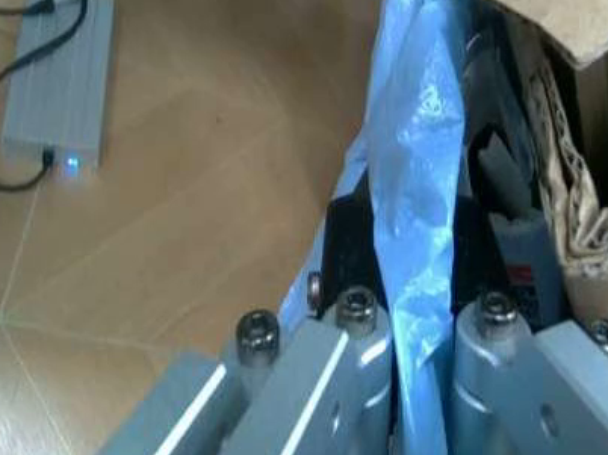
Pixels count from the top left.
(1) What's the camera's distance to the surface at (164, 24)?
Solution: Approximately 0.965 m
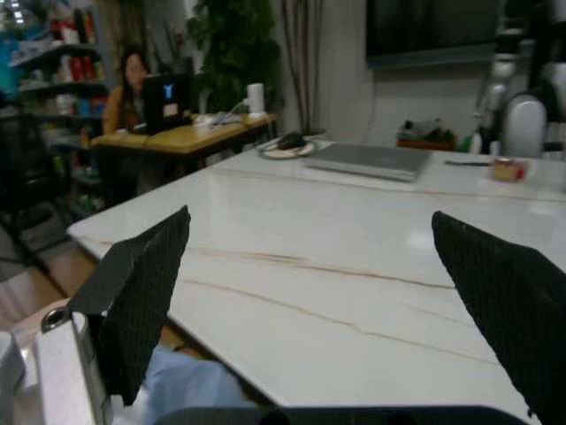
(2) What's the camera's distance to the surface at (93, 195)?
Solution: Approximately 2.499 m
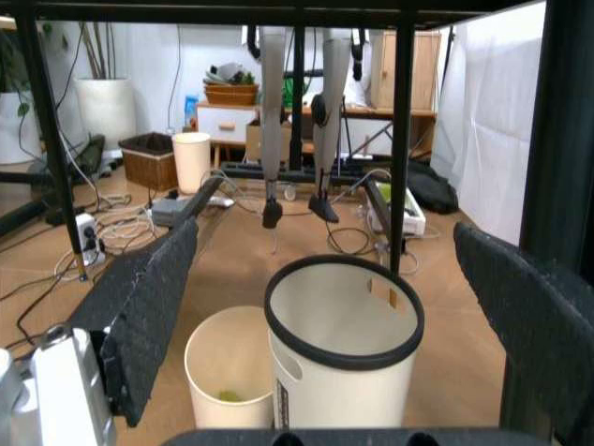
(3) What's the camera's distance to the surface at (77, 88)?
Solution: Approximately 2.171 m
